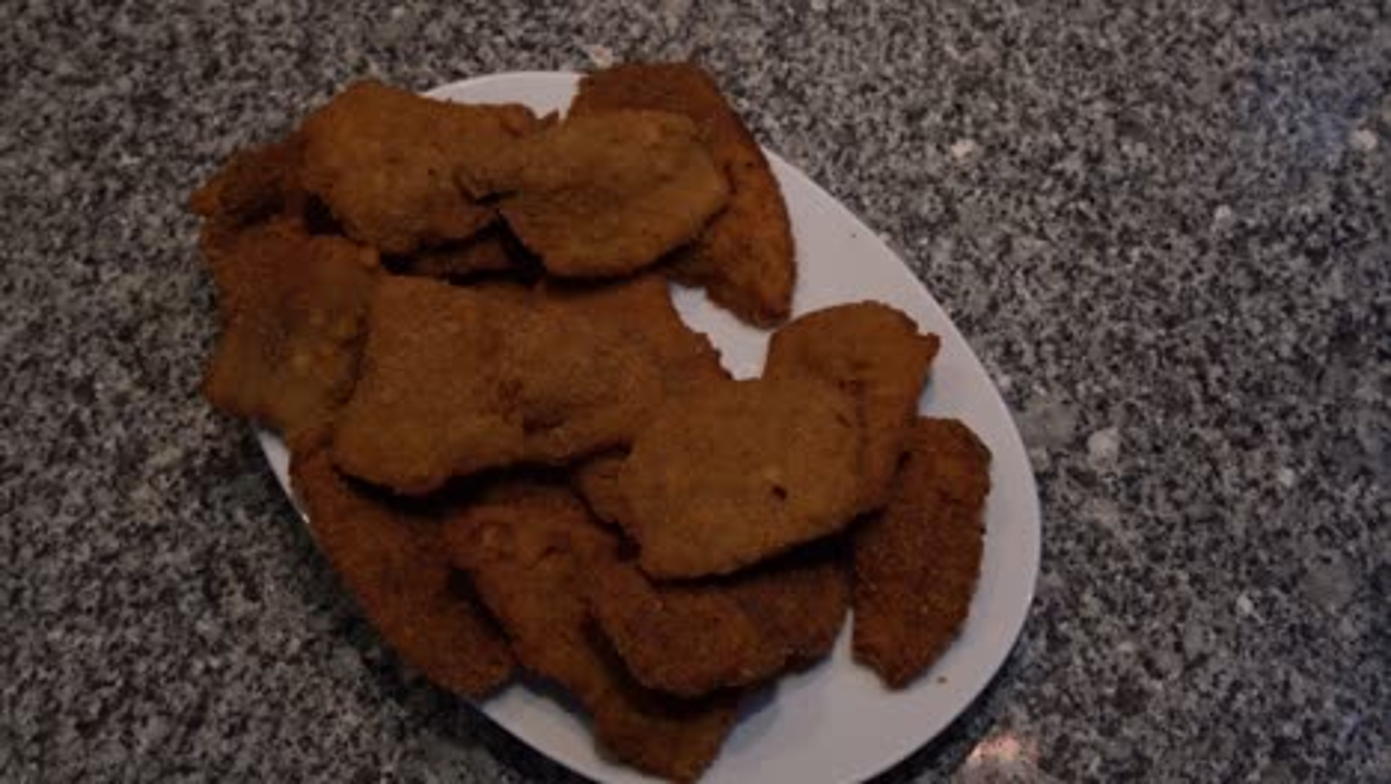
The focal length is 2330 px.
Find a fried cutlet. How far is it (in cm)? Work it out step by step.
Location: (485, 384)
Opposite edges: (349, 402), (658, 372)
Size in pixels = sqrt((658 - 349)**2 + (402 - 372)**2) = 310 px
Real size ~ 11.5 cm
Depth = focal length * real size / size in pixels = 2330 * 11.5 / 310 = 86.4 cm
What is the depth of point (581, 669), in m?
0.859
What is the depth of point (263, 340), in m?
0.891
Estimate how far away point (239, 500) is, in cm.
97.2
